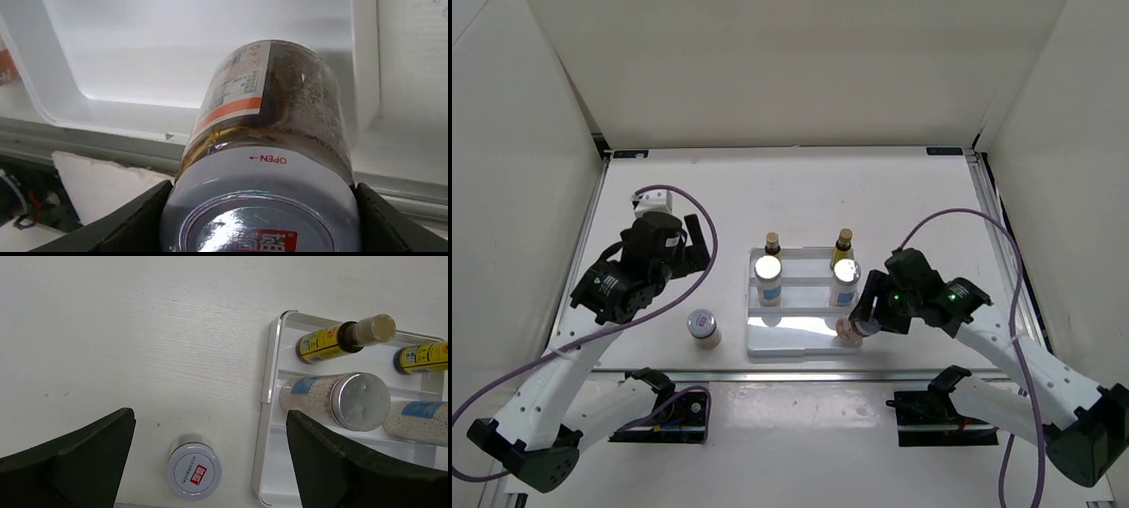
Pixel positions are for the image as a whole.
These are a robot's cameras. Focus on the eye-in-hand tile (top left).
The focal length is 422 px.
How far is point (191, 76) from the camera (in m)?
0.290
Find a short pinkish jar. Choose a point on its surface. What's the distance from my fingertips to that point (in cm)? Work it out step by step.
Where the fingertips would meet: pixel (264, 191), depth ~ 14.9 cm
Short pinkish jar: pixel (265, 138), depth ~ 12.1 cm
Ahead = object depth - fingertip depth = 12.1 - 14.9 = -2.8 cm
Right of the fingertips ~ 0.1 cm
Down from the fingertips ~ -1.8 cm
Distance = sqrt(ahead**2 + right**2 + down**2) = sqrt((-2.8)**2 + 0.1**2 + (-1.8)**2) = 3.3 cm
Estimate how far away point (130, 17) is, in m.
0.289
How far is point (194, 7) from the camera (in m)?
0.260
